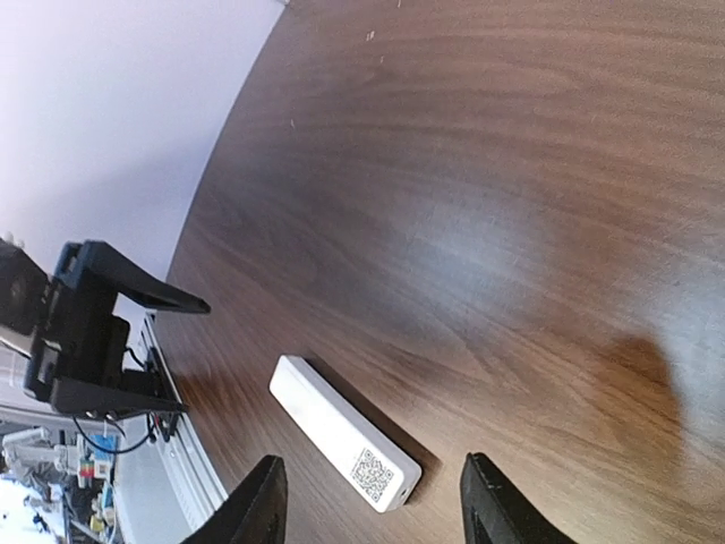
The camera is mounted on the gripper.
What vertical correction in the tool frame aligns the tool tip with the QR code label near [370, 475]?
0.113 m down
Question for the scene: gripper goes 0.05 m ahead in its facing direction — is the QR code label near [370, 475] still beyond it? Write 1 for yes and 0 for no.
1
